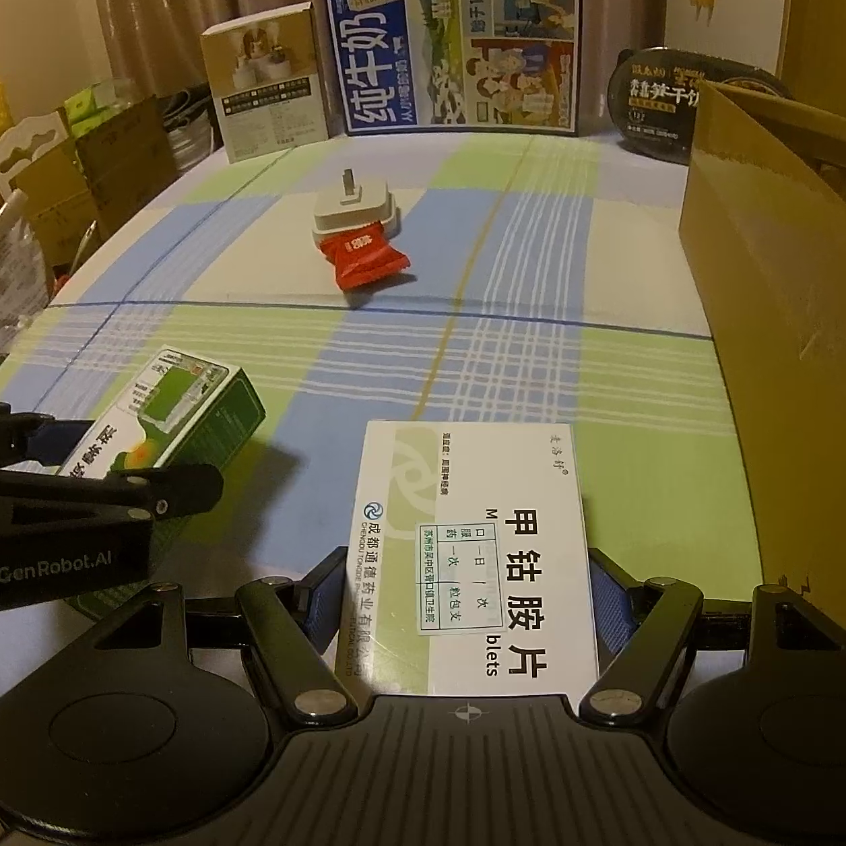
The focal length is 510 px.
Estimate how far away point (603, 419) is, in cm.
23.5
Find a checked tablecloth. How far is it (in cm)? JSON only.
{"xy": [503, 308], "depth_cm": 29.2}
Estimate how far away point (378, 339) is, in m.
0.280
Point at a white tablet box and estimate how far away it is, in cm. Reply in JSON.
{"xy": [469, 557], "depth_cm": 12.7}
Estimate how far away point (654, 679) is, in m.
0.063
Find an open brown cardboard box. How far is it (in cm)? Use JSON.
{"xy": [840, 375], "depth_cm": 12.4}
